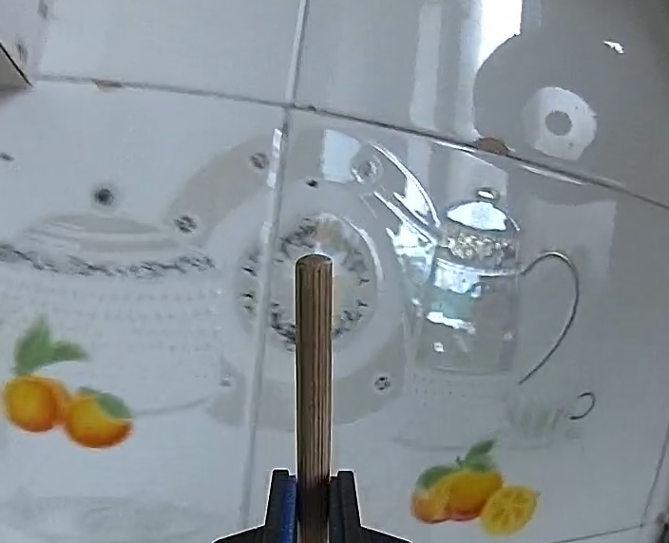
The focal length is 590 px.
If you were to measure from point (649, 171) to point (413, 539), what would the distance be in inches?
11.50

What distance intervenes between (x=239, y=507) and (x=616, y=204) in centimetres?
29.7

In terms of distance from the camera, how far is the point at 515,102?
32.0 centimetres

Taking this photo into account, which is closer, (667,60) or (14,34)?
(14,34)

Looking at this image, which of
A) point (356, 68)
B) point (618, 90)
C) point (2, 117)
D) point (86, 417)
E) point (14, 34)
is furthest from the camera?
point (618, 90)

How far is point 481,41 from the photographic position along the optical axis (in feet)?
1.015

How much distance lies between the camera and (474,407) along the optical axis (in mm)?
329

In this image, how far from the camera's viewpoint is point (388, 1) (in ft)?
0.949

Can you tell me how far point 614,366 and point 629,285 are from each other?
57 millimetres

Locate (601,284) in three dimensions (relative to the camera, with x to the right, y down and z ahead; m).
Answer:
(0.173, 0.005, 0.354)

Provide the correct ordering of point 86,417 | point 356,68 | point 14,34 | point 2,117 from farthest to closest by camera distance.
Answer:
1. point 356,68
2. point 86,417
3. point 2,117
4. point 14,34

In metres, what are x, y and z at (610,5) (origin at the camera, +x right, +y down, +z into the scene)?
(0.188, -0.188, 0.341)

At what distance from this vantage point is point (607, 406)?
36.9 cm

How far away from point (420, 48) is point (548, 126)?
9.3 centimetres

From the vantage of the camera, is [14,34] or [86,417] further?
[86,417]

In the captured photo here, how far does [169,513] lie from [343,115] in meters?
0.221

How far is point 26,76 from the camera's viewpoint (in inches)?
8.66

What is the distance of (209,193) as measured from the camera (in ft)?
0.881

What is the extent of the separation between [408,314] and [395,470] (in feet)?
0.293

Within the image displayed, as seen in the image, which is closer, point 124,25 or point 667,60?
point 124,25

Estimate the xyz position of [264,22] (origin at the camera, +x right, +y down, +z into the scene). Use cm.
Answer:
(-3.3, -12.4, 26.9)

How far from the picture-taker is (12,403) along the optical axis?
0.800 ft

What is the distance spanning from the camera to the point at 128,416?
0.264 metres
